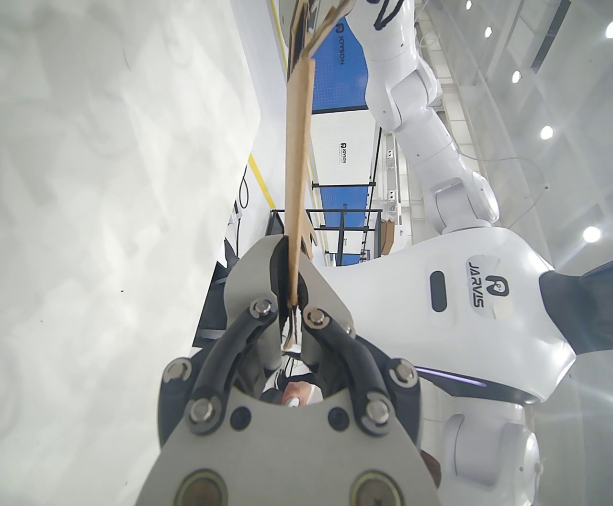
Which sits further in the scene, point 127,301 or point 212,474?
point 127,301

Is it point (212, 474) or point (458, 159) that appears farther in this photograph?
point (458, 159)

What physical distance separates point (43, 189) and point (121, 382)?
213 mm

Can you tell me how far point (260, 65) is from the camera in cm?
195.8

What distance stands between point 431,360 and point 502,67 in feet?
18.232

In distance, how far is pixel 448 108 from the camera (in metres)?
4.452

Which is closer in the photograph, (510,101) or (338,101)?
(338,101)

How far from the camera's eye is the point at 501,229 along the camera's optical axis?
390mm

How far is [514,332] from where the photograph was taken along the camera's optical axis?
30.4 centimetres

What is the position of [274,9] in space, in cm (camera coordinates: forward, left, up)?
(213.3, 18.9, 248.5)

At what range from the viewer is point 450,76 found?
4.461 m

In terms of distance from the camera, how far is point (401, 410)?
2.43 inches

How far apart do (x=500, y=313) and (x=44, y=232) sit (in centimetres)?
53.1

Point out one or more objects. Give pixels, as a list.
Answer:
- cardboard (300, 158)

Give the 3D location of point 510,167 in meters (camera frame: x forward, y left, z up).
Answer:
(3.461, -3.507, 1.434)

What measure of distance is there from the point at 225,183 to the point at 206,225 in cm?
11.1

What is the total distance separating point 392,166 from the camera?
4.447m

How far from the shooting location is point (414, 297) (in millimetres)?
396
